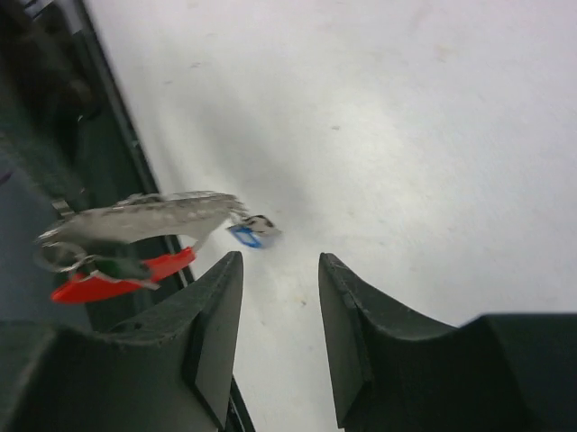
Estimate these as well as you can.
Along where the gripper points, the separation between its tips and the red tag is 2.4 centimetres.
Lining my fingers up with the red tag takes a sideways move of 11.8 centimetres left.
